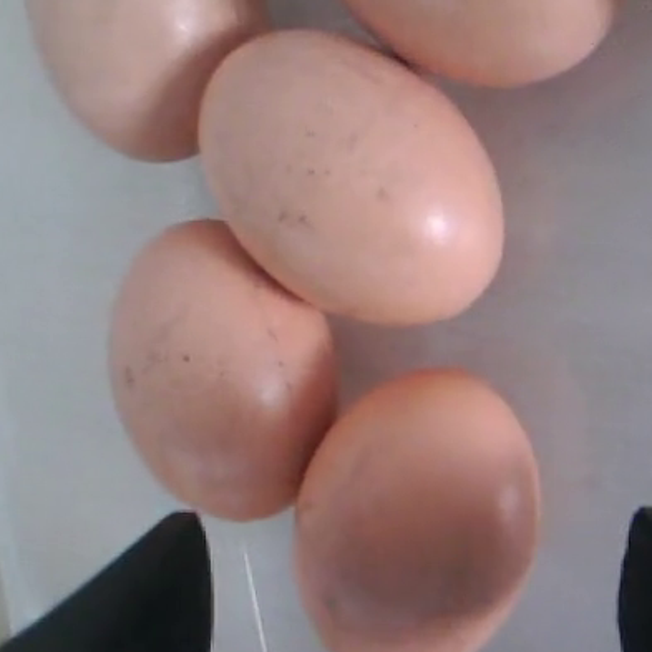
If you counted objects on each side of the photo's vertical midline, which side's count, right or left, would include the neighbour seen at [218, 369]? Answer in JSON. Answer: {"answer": "left"}
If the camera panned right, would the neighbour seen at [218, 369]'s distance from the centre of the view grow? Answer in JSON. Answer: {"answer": "yes"}
